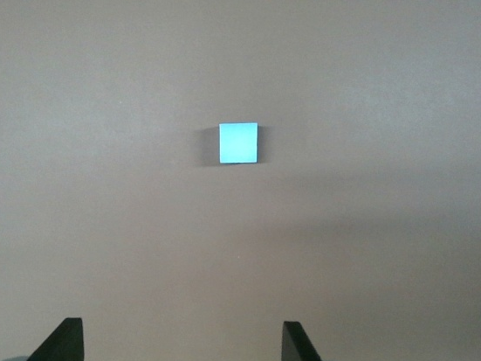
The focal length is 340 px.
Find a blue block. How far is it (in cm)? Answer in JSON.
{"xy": [237, 136], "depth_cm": 53.0}
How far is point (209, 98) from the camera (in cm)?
57.2
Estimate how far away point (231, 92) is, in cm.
56.9
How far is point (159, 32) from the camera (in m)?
0.554
